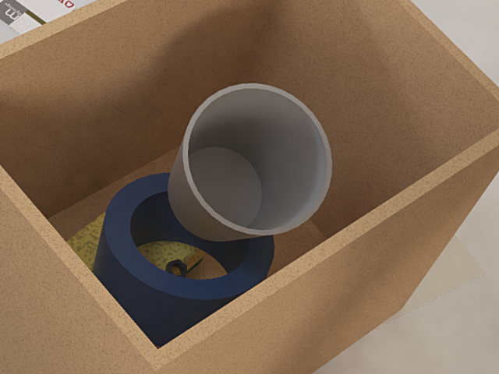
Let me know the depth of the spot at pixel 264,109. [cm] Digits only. 88.5
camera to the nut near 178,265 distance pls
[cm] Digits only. 96.7
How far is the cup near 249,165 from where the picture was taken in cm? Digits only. 93.8
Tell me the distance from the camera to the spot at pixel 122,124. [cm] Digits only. 96.9
